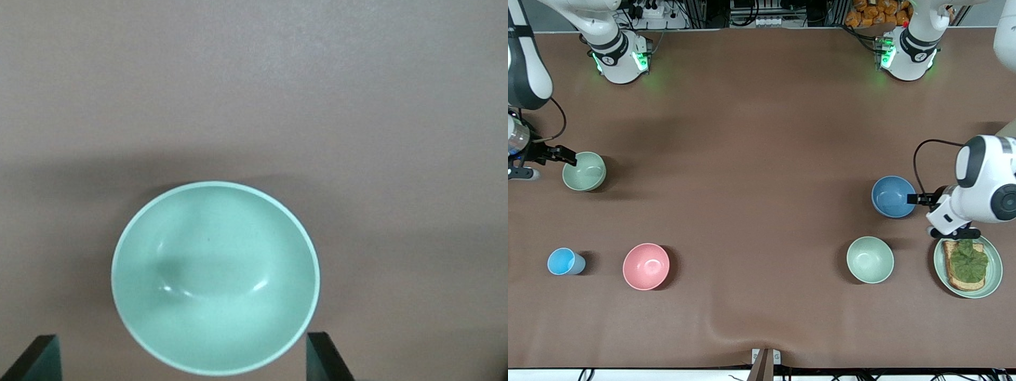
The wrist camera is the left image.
How deep is the green bowl at 216,278 relative to the fingertips, in the gripper's pointing direction? Round it. Spell it out.
Fifteen centimetres.
Relative to my gripper, is the green bowl at 216,278 on the left or the right?
Right.
